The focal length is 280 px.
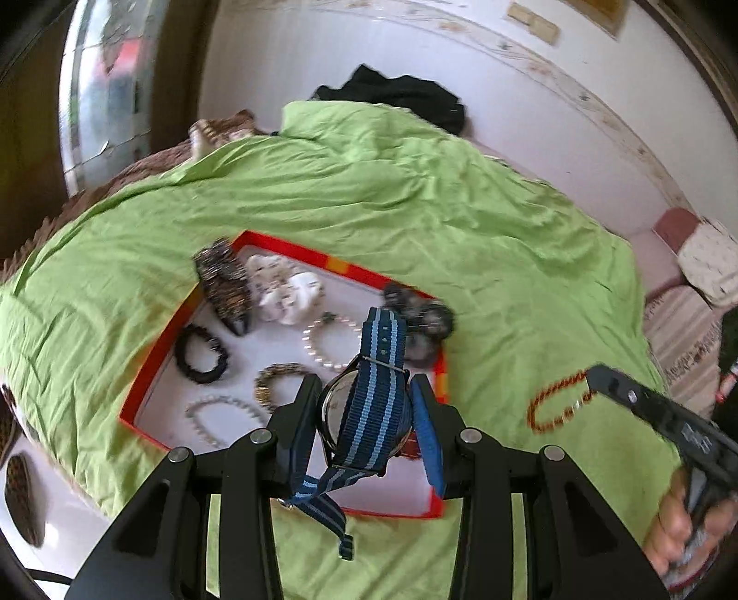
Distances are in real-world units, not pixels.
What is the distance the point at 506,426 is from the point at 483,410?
0.125 feet

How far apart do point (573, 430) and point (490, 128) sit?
0.851 m

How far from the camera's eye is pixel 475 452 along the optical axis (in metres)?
0.068

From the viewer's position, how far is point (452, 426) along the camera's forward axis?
83 mm

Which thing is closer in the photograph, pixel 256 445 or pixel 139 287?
pixel 256 445

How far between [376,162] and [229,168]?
30.4 centimetres

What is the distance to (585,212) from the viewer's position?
0.761 m

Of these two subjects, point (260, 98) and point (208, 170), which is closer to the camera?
point (208, 170)

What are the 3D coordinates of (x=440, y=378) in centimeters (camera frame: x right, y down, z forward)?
(7.7, 7.4, 28.6)

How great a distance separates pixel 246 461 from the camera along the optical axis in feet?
0.211

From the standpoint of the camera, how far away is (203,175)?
405 mm

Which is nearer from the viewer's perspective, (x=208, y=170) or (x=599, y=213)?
(x=208, y=170)

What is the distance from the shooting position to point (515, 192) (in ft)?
1.826

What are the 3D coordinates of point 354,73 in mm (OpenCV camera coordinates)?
(-33, -645, 583)

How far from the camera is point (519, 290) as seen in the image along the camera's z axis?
511 millimetres

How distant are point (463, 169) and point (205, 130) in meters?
0.605

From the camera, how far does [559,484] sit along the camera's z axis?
0.166 ft
